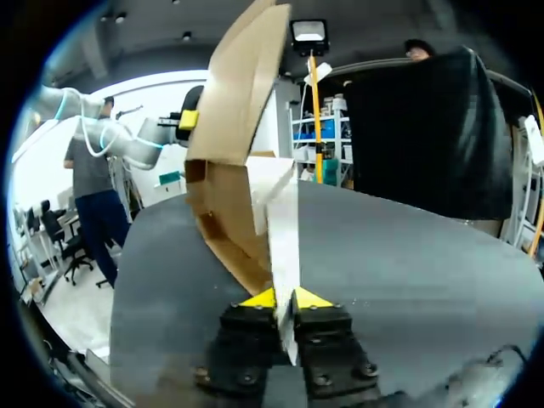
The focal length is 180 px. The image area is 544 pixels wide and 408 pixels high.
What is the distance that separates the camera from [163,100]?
78.86 inches

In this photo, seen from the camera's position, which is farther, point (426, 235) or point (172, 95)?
point (172, 95)

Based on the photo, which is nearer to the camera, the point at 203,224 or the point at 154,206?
the point at 203,224

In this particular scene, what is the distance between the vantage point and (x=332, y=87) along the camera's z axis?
277.8cm

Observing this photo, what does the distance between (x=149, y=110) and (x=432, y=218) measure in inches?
139.18

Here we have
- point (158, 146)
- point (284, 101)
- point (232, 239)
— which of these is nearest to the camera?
point (232, 239)

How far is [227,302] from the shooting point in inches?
6.83

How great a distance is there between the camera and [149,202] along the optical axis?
7.678 feet

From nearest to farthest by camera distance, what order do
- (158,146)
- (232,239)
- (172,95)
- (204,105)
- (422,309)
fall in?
(422,309) < (204,105) < (232,239) < (158,146) < (172,95)

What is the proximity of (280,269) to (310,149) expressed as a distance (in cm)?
341.4

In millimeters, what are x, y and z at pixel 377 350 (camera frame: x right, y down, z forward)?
(80, 114, 106)

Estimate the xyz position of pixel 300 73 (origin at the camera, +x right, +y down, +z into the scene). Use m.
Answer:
(0.340, -3.087, 2.869)

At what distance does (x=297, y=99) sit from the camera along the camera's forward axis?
335.1cm

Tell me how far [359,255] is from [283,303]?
0.611 ft

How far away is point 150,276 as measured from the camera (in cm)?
20.1

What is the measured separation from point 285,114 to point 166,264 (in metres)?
3.862

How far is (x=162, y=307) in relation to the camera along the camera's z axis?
0.505ft

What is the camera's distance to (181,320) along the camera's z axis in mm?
143

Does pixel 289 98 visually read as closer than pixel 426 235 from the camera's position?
No

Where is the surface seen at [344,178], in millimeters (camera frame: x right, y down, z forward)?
(1066, -693, 2982)

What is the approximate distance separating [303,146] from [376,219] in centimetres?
344.0

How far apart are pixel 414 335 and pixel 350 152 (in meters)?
2.913

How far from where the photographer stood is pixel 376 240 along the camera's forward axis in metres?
0.279
